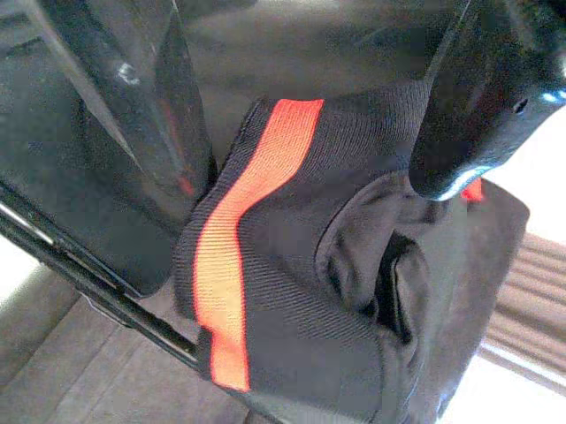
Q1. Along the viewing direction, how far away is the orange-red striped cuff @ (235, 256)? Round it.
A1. About 4 inches

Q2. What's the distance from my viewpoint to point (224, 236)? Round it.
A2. About 4 inches

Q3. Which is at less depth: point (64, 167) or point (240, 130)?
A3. Point (240, 130)

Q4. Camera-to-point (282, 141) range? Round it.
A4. About 4 inches

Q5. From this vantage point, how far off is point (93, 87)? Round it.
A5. About 2 inches

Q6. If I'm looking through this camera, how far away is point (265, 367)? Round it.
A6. About 4 inches

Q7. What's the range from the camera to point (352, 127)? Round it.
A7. About 4 inches

